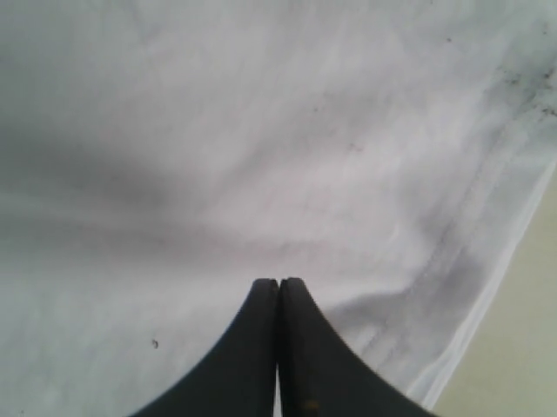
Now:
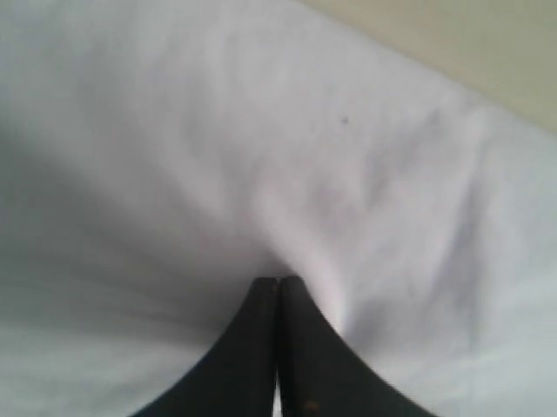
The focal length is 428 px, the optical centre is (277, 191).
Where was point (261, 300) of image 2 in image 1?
on the gripper
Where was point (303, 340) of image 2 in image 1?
on the gripper
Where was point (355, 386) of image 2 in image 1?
on the gripper
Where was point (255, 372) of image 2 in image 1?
on the gripper
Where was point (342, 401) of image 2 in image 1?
on the gripper
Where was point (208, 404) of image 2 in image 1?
on the gripper
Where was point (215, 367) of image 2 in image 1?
on the gripper
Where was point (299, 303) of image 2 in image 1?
on the gripper
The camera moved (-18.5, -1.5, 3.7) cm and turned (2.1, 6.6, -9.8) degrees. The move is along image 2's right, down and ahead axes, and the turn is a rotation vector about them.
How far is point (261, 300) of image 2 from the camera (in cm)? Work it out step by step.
Match in image 1: it moves with the camera, so can't triangulate
Estimated depth ≈ 10.0 cm
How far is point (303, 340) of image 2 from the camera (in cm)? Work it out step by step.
Match in image 1: it moves with the camera, so can't triangulate
Estimated depth ≈ 8.4 cm
